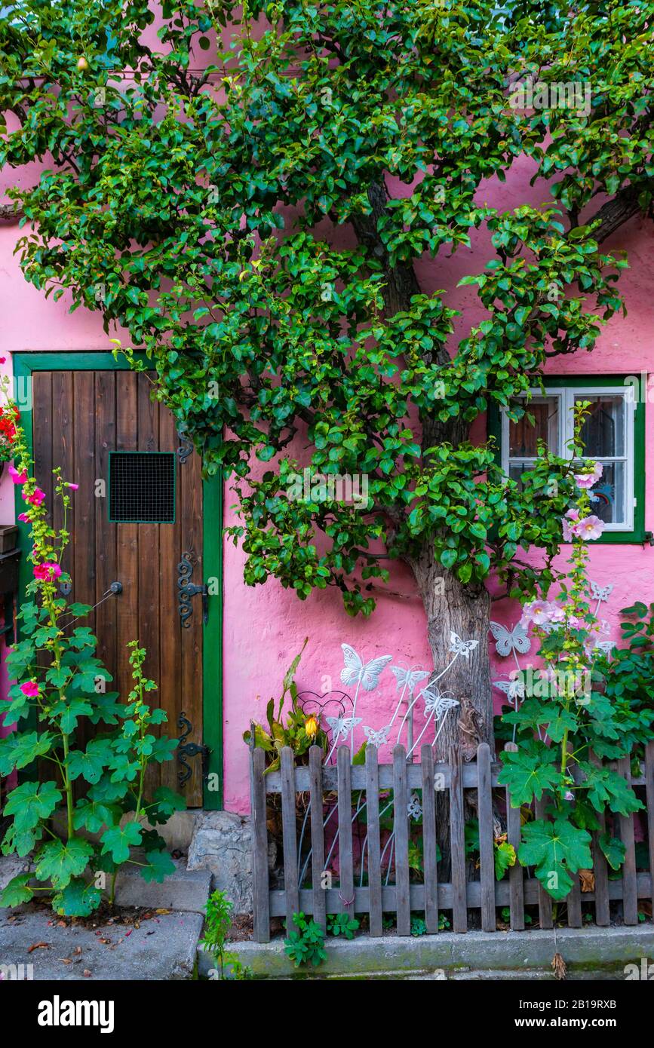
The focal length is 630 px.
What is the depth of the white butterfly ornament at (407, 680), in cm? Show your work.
Endpoints: (390, 669), (428, 675)
Physical size ≈ 20.7 cm
Apparent size = √((428 - 390)² + (675 - 669)²) = 38 px
Distance = focal length × physical size / apparent size = 630 × 20.7 / 38 = 343.2 cm
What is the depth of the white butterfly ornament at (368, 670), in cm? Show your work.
Endpoints: (341, 646), (391, 659)
Physical size ≈ 27.0 cm
Apparent size = √((391 - 341)² + (659 - 646)²) = 52 px
Distance = focal length × physical size / apparent size = 630 × 27.0 / 52 = 327.1 cm
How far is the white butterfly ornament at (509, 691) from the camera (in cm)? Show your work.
Endpoints: (494, 688), (524, 687)
Physical size ≈ 16.4 cm
Apparent size = √((524 - 494)² + (688 - 687)²) = 30 px
Distance = focal length × physical size / apparent size = 630 × 16.4 / 30 = 344.4 cm
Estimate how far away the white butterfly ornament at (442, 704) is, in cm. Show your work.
Endpoints: (422, 690), (457, 706)
Physical size ≈ 20.7 cm
Apparent size = √((457 - 422)² + (706 - 690)²) = 38 px
Distance = focal length × physical size / apparent size = 630 × 20.7 / 38 = 343.2 cm
